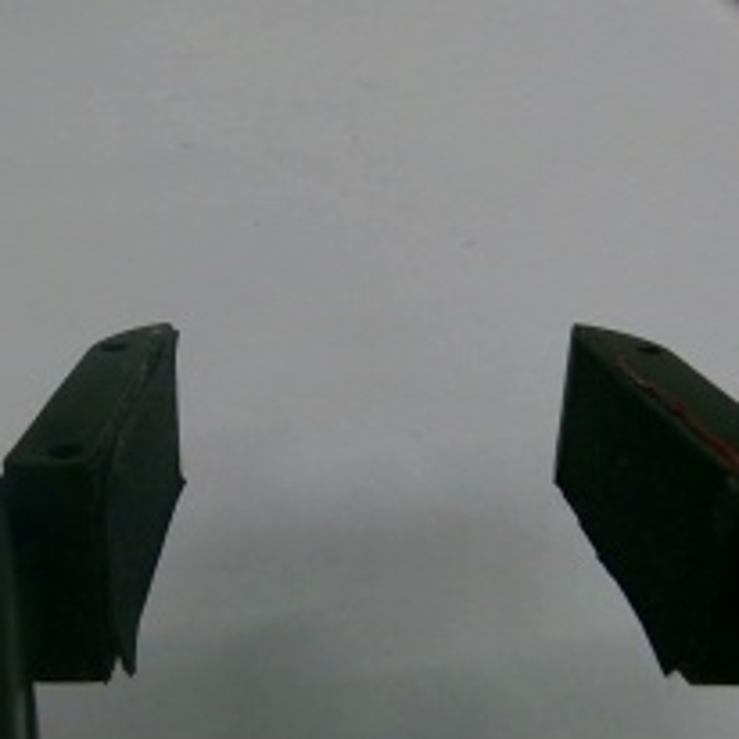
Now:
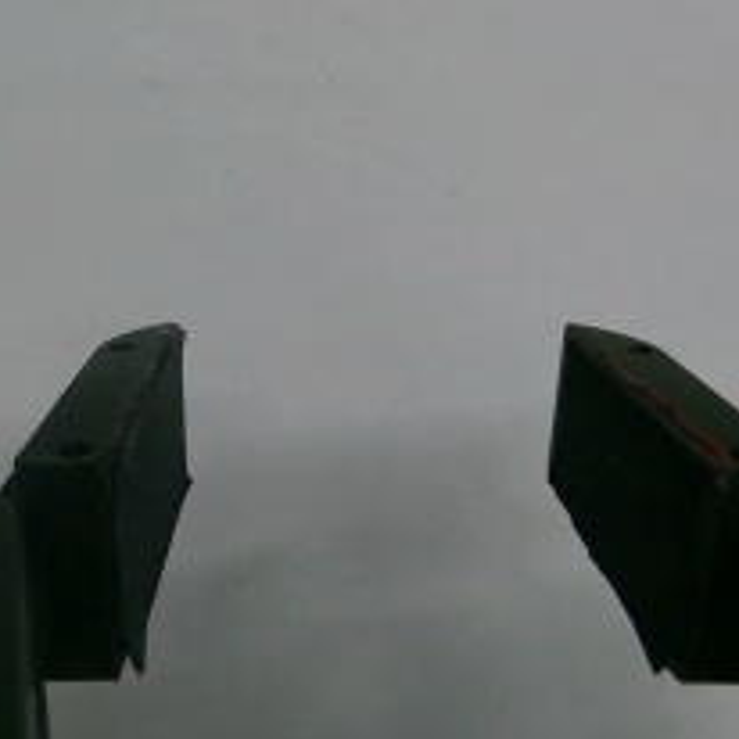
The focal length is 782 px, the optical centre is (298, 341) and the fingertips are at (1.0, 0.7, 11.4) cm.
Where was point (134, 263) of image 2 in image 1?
[161, 306]
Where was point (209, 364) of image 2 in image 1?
[231, 399]
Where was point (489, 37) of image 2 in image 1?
[505, 100]
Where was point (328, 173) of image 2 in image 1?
[347, 226]
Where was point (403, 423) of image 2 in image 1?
[419, 455]
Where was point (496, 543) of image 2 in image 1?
[509, 569]
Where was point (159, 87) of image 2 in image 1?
[191, 149]
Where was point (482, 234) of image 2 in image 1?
[496, 281]
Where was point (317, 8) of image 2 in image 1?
[341, 76]
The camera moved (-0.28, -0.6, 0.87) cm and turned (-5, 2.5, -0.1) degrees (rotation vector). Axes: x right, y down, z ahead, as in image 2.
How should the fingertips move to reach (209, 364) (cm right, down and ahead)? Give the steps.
In image 1: (231, 399)
Lens distortion: small
Without the rotation = (231, 399) rotated by (5, -2.5, 0.1) degrees = (197, 331)
Disparity in y = 331 − 364 = -33 px
Pixels from centre = 331 − 341 = -10 px
Depth = (focal length × move down − pixels from centre × move ahead) ÷ disparity = (782 × (-0.6) − (-10) × 0.87) ÷ (-33) = (-469.2 − (-8.7)) ÷ (-33) = -460.5 ÷ (-33) = 14.0 cm
Right of the camera = (x − centre x) × depth ÷ focal length = (209 − 298) × 14.0 ÷ 782 = -1.6 cm
Down from the camera = (y − centre y) × depth ÷ focal length = (364 − 341) × 14.0 ÷ 782 = 0.4 cm
From the fingertips = (right, down, depth) − fingertips = (-1.6, 0.4, 14.0) − (1.0, 0.7, 11.4) = (-2.6, -0.3, 2.6) cm
Between the fingers? no
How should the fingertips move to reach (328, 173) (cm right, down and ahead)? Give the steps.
In image 1: (347, 226)
Lens distortion: small
Without the rotation = (347, 226) rotated by (5, -2.5, 0.1) degrees = (314, 156)
Disparity in y = 156 − 173 = -17 px
Pixels from centre = 156 − 341 = -185 px
Depth = (focal length × move down − pixels from centre × move ahead) ÷ disparity = (782 × (-0.6) − (-185) × 0.87) ÷ (-17) = (-469.2 − (-160.95)) ÷ (-17) = -308.25 ÷ (-17) = 18.1 cm
Right of the camera = (x − centre x) × depth ÷ focal length = (328 − 298) × 18.1 ÷ 782 = 0.7 cm
Down from the camera = (y − centre y) × depth ÷ focal length = (173 − 341) × 18.1 ÷ 782 = -3.9 cm
From the fingertips = (right, down, depth) − fingertips = (0.7, -3.9, 18.1) − (1.0, 0.7, 11.4) = (-0.3, -4.6, 6.7) cm
Between the fingers? no
